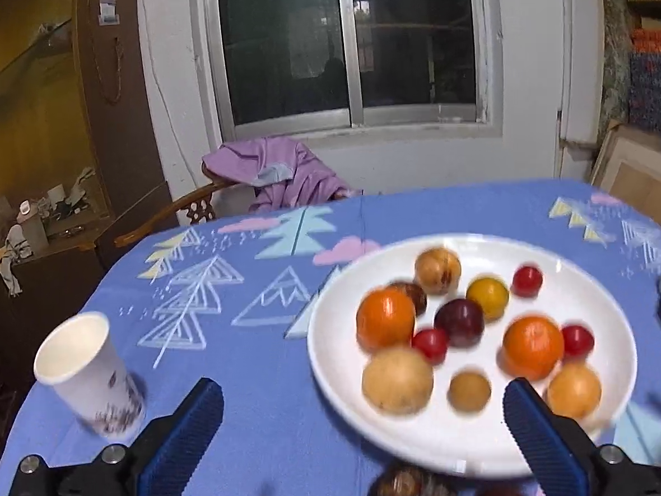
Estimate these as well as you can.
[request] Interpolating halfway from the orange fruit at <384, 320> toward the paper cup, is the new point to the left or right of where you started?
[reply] left
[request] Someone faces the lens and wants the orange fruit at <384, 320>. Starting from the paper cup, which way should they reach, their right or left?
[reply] left
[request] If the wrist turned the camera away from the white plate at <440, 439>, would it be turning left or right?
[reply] left
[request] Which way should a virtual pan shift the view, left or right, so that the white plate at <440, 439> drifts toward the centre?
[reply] right
